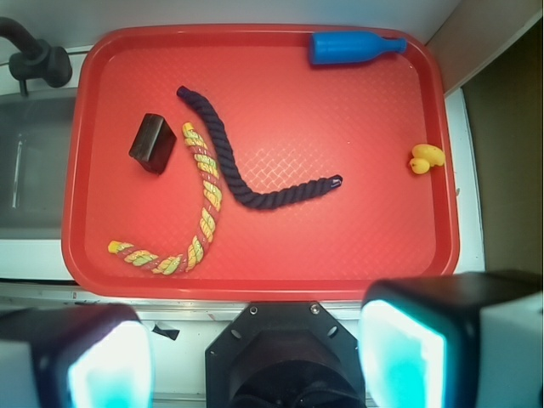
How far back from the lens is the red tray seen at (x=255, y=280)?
0.287 metres
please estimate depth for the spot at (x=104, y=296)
0.273 metres
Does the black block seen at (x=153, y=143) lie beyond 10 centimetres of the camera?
yep
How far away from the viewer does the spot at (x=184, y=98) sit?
0.308 metres
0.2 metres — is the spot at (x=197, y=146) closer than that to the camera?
nope
